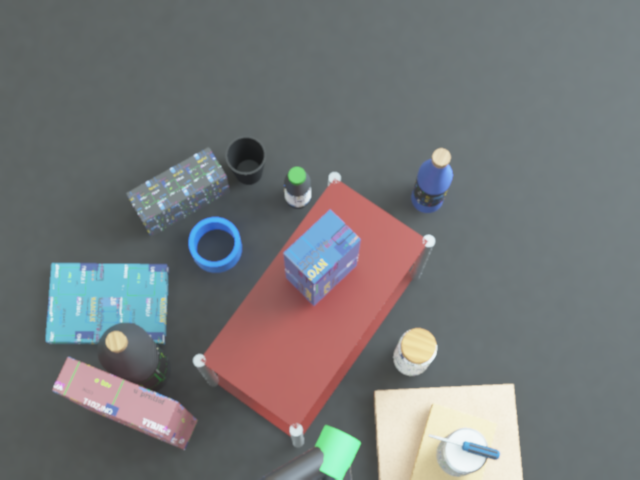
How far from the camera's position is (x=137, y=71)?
6.793ft

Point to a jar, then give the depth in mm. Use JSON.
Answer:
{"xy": [414, 351], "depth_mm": 1791}

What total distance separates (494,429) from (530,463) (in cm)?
11.1

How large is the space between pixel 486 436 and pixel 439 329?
0.220 meters

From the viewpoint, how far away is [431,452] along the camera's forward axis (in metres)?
1.820

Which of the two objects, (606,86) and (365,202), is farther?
(606,86)

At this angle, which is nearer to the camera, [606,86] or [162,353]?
[162,353]

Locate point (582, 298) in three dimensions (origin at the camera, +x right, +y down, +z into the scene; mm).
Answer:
(486, 108, 1958)

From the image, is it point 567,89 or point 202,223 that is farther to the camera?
point 567,89

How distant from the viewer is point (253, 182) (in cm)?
199.6

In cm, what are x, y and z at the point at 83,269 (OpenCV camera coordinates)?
(-43.5, 5.4, 194.5)

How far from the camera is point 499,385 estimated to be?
1.881 meters

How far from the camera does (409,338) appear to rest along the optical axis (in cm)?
179.7

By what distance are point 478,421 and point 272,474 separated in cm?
56.4

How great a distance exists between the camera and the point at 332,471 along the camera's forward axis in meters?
1.395

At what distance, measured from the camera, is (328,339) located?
5.526ft

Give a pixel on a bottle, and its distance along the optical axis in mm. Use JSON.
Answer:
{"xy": [297, 188], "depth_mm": 1899}

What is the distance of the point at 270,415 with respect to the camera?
1.892m

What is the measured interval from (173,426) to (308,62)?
0.791 m
